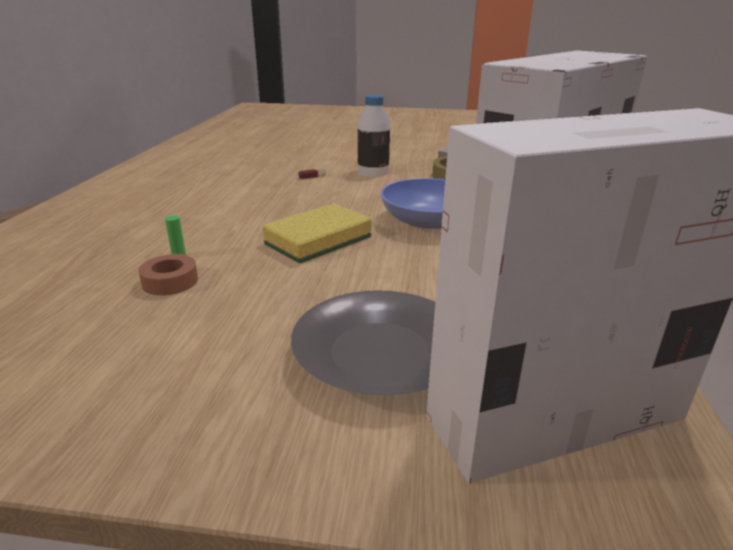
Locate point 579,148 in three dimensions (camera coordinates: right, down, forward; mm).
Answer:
(96, -57, 234)

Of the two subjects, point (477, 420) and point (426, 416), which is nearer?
point (477, 420)

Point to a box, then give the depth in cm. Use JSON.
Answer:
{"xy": [577, 281], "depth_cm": 27.1}

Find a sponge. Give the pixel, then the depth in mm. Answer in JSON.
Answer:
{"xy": [316, 232], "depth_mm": 600}

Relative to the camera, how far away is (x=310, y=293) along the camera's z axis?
526mm

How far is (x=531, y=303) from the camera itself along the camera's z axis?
267mm

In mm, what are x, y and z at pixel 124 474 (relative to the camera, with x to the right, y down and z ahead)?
(-152, 125, 325)

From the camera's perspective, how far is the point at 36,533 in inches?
12.37

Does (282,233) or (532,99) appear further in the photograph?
(282,233)

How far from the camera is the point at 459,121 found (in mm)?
1281

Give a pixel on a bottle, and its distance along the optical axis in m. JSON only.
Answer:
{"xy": [373, 138], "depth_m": 0.846}

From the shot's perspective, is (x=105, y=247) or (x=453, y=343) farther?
(x=105, y=247)

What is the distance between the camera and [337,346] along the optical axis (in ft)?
1.440

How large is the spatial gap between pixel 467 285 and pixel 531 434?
0.110 metres

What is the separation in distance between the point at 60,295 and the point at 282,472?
1.101 feet

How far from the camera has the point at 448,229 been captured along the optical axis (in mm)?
295

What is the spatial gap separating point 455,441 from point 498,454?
1.08 inches

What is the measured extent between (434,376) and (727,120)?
0.228m

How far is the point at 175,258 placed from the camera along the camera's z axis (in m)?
0.553

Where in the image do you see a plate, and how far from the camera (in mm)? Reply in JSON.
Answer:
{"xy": [367, 342], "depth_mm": 445}

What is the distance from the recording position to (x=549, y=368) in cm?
29.5
